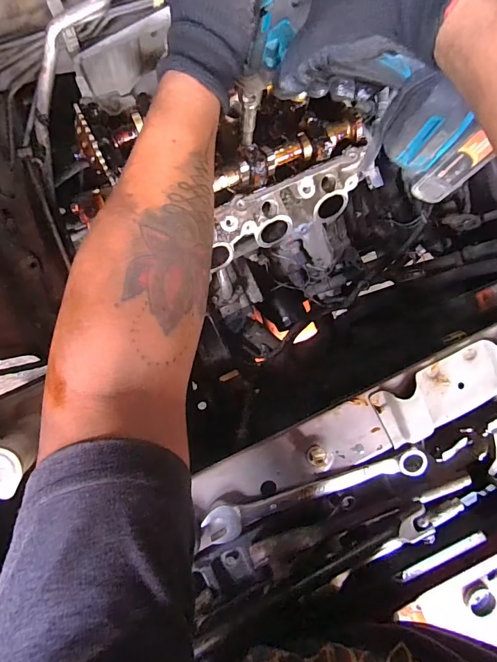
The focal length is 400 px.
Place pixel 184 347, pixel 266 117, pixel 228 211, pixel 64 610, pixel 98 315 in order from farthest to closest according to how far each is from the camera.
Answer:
1. pixel 266 117
2. pixel 228 211
3. pixel 184 347
4. pixel 98 315
5. pixel 64 610

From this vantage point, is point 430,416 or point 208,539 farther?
point 430,416

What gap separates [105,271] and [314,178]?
1.153 ft

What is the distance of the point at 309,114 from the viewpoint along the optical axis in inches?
18.92

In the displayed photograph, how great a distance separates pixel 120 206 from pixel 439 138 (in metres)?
0.237

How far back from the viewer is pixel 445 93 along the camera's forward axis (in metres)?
0.275

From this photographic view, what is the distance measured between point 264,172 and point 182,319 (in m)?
0.285

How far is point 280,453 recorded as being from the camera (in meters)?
0.393

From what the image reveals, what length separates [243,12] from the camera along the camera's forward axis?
250 millimetres

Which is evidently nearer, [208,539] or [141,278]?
[141,278]

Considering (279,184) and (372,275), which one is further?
(372,275)

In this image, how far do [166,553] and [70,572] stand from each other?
4.1 centimetres

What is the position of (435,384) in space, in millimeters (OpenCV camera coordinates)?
(195, 55, 422)

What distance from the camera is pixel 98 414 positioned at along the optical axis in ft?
0.673

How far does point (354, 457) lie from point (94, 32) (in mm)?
617

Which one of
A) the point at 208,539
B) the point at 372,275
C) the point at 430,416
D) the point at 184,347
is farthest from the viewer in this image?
the point at 372,275

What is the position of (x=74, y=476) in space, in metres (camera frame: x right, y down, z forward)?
(-0.080, 0.067, 0.186)

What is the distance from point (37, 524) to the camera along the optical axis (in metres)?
0.182

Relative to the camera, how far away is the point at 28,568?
17.4 cm

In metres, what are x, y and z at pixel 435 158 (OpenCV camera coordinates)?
(0.147, -0.136, 0.319)

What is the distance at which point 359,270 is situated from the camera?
2.367ft

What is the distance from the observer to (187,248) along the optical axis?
246 mm

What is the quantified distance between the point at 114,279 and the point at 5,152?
1.576 ft
